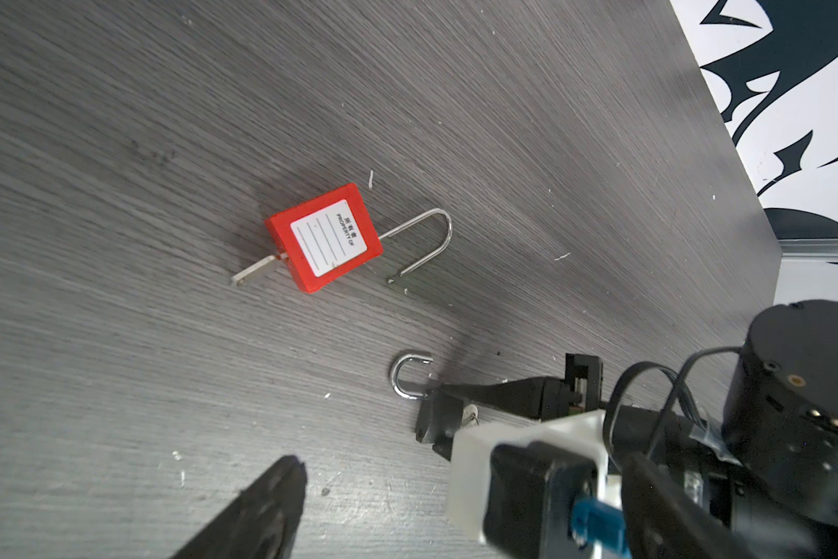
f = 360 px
Left or right: which way must the jaws travel to line up with the red padlock at (323, 236)?
Answer: left
What's the along-axis gap between the gripper tips and the red padlock at (323, 236)? In centimetres, please. Digits only.
Answer: 10.7
